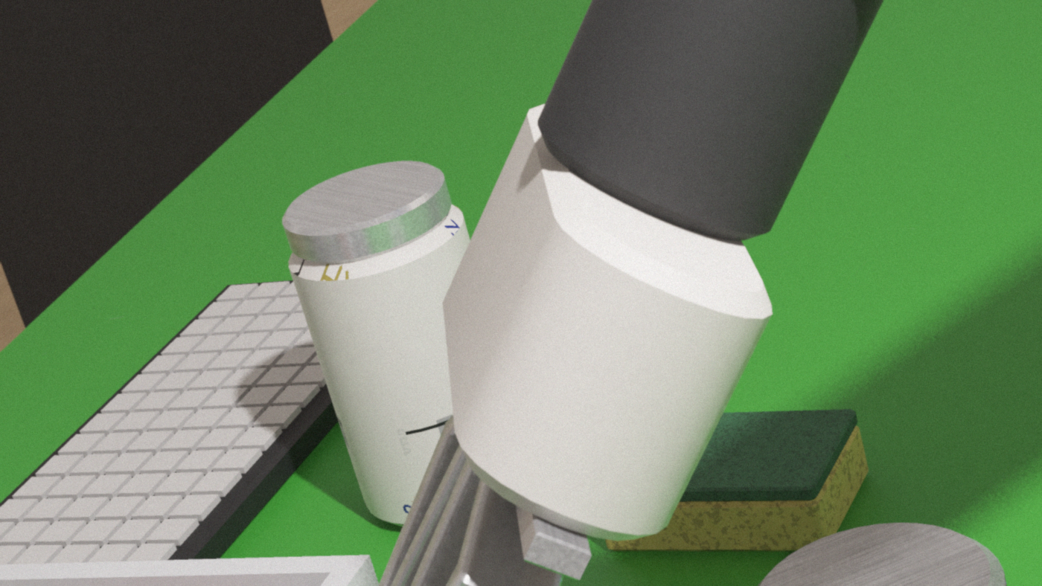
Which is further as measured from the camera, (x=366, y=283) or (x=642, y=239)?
(x=366, y=283)

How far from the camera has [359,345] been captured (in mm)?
900

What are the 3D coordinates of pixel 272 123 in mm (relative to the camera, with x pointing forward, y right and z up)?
(1487, -159, 109)

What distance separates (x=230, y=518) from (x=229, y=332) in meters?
0.189

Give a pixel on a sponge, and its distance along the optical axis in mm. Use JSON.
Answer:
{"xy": [766, 484], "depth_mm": 843}

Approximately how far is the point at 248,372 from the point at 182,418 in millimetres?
43

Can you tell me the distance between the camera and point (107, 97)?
2495 millimetres

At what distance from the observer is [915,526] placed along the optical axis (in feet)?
2.552

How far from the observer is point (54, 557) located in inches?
38.05

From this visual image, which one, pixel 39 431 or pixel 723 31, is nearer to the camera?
pixel 723 31

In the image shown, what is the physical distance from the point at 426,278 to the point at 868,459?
18.5 cm

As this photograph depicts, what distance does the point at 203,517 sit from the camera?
96.6 centimetres

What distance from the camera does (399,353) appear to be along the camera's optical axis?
0.899 m

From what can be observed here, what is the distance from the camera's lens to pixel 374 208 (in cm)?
89.2

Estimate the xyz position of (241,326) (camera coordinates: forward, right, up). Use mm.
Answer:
(1141, -137, -16)

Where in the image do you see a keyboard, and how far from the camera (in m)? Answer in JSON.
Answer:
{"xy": [181, 442], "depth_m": 1.034}

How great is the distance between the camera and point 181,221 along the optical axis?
1.359 m

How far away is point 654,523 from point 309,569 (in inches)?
14.81

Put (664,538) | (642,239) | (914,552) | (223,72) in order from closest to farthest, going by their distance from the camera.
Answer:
(642,239) → (914,552) → (664,538) → (223,72)
